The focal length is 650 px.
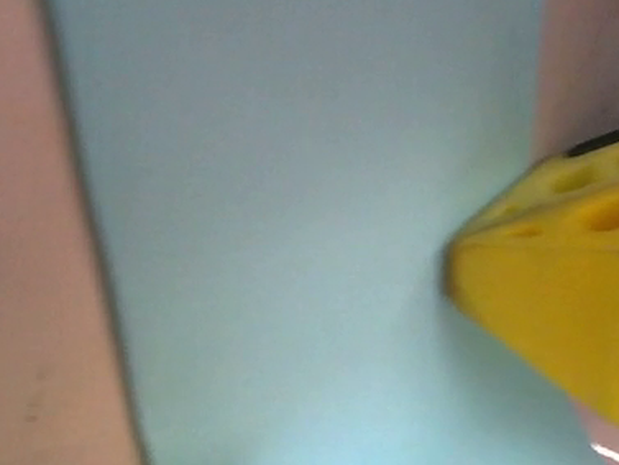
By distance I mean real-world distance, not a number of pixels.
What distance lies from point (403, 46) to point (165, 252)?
0.168ft

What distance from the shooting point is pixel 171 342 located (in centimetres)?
8.7

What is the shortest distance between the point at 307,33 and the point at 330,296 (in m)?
0.042

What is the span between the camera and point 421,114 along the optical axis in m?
0.112

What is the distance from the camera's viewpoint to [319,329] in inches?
4.24

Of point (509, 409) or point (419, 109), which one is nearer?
point (419, 109)

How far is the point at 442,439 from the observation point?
148 mm

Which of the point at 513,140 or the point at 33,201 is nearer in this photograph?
the point at 33,201

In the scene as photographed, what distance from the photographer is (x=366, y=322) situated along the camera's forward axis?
0.116m

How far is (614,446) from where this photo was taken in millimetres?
252

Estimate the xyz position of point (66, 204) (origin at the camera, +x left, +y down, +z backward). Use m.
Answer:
(0.027, -0.003, -0.072)

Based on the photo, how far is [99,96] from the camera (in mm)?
72

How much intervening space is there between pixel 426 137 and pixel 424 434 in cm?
6.7

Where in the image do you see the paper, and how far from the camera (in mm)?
[296,170], 95 mm

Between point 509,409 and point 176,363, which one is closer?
point 176,363

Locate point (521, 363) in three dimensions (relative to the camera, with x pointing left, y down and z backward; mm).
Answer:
(-55, 34, -168)

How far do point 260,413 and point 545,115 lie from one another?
0.297 feet

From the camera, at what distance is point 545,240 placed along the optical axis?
115 millimetres
